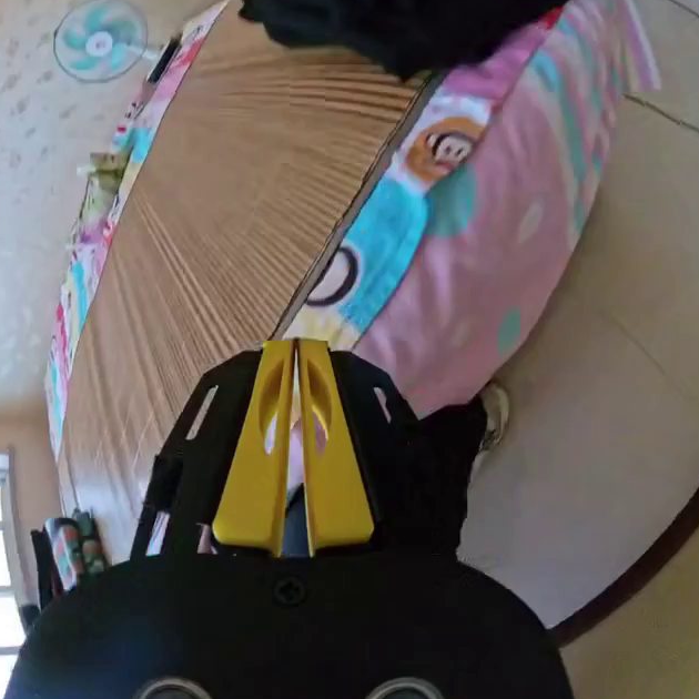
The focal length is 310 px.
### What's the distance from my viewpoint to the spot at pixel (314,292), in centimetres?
It's roughly 22.1 centimetres from the lens.

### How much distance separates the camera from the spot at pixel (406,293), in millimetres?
Approximately 183 millimetres.

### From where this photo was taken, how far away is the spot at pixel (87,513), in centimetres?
56.9 centimetres, roughly.

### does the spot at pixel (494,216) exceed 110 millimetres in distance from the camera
Yes.

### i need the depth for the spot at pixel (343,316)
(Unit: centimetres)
The camera is 20.2 centimetres from the spot at pixel (343,316).

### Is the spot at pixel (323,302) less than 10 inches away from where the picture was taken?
Yes.

